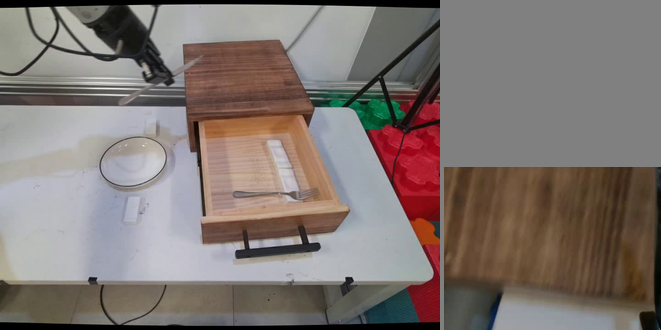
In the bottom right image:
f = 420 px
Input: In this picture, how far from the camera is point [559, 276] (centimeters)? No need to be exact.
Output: The camera is 38 cm from point [559, 276].
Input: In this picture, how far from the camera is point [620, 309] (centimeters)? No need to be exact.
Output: The camera is 47 cm from point [620, 309].
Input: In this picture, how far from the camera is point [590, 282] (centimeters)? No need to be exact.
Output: The camera is 37 cm from point [590, 282].
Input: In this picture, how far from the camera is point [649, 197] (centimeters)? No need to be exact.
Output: The camera is 36 cm from point [649, 197].
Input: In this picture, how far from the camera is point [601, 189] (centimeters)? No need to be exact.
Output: The camera is 38 cm from point [601, 189].
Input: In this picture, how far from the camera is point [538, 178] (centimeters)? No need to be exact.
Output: The camera is 41 cm from point [538, 178].
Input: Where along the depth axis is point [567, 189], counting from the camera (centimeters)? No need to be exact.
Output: It's about 39 cm away.
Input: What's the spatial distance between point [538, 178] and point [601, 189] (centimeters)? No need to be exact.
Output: I'd say 6 cm.
